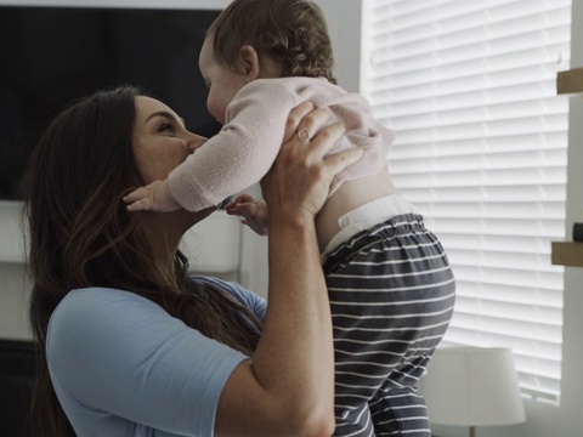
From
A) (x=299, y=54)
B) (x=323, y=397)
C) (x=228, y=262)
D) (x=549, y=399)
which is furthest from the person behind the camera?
(x=228, y=262)

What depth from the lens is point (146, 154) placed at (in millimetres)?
1397

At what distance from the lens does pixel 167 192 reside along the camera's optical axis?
1267mm

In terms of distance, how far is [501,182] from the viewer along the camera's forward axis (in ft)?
9.56

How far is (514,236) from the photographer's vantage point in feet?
9.37

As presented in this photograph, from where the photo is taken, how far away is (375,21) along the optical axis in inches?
143

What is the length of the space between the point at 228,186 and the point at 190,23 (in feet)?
8.25

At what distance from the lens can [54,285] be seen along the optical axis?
1.35 m

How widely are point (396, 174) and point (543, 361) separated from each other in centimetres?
95

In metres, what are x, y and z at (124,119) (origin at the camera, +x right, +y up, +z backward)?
(-0.25, 0.15, -1.41)

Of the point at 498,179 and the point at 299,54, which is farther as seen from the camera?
the point at 498,179

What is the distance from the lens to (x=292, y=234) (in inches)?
46.4

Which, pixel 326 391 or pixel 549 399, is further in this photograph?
pixel 549 399

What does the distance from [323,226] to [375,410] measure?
0.28 m

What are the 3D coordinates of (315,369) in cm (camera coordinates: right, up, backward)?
(3, -18, -110)

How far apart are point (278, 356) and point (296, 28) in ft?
1.81

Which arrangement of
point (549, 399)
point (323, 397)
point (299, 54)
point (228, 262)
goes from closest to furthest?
point (323, 397)
point (299, 54)
point (549, 399)
point (228, 262)

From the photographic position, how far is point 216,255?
3734mm

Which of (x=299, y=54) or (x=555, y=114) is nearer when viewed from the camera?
(x=299, y=54)

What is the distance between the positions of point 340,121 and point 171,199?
262mm

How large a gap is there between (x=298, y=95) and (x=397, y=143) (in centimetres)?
217

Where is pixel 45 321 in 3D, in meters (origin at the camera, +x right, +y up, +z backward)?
(-0.37, -0.16, -1.41)

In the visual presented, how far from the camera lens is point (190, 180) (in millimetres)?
1239
